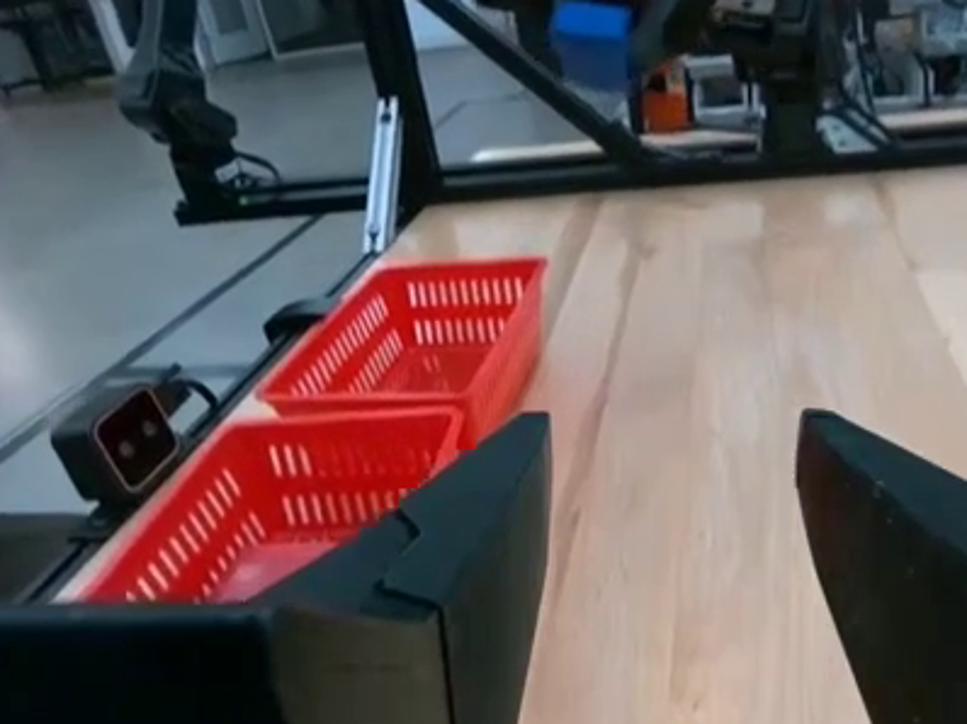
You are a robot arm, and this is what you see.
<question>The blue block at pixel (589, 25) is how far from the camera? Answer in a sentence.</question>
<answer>From where the picture was taken, the blue block at pixel (589, 25) is about 39.1 cm away.</answer>
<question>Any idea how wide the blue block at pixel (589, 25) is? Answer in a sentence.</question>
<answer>The estimated width of the blue block at pixel (589, 25) is 3.9 cm.</answer>
